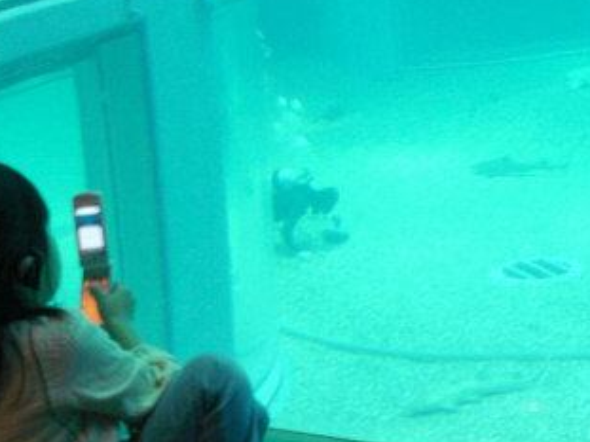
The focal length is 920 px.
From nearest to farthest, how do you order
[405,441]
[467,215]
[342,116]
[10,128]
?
1. [10,128]
2. [405,441]
3. [467,215]
4. [342,116]

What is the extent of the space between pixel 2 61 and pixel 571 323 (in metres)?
5.61

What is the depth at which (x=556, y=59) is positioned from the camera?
20138mm

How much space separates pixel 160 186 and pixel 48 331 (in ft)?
8.66

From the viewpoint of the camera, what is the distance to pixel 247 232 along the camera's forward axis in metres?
5.17

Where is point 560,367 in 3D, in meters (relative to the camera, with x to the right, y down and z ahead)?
(1.96, 1.08, 6.69)

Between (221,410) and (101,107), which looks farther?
(101,107)

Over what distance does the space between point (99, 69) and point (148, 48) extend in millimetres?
209

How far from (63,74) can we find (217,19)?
112cm

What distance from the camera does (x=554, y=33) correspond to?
24.2 meters

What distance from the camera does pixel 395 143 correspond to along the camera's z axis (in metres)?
15.1

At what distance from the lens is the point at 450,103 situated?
54.7 ft

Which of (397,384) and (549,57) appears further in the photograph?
(549,57)

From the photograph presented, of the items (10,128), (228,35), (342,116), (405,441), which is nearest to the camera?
(10,128)

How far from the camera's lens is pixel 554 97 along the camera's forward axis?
1573cm

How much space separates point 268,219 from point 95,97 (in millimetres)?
2274

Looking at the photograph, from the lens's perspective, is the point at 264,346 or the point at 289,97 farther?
the point at 289,97

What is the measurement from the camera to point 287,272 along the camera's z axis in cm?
950

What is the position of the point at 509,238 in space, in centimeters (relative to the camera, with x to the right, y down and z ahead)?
(237, 19, 1012)

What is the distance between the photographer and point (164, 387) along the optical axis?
52.3 inches

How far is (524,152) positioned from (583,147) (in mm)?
925

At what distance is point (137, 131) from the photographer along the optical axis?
3.72 metres

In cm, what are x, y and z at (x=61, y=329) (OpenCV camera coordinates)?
(-30, 14, 118)
